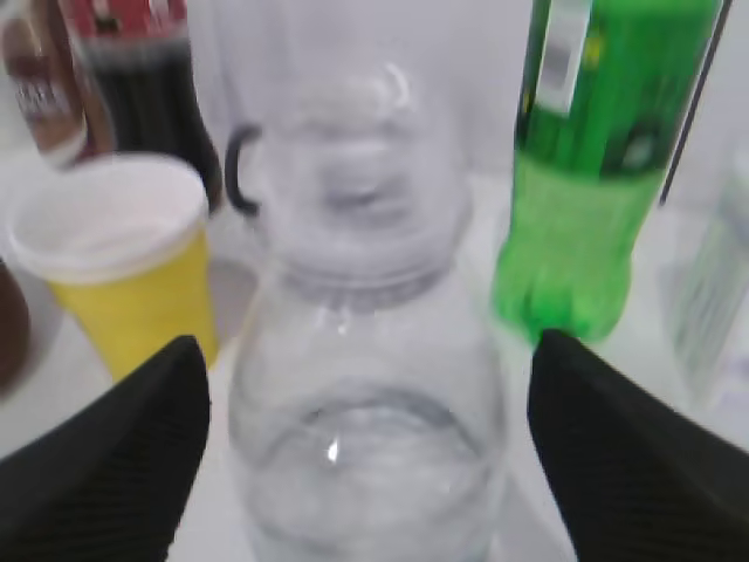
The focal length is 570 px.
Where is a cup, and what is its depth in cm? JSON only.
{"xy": [144, 269], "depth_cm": 18.7}
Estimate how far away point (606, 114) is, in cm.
17.7
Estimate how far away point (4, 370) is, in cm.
21.6
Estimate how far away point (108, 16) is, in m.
0.269
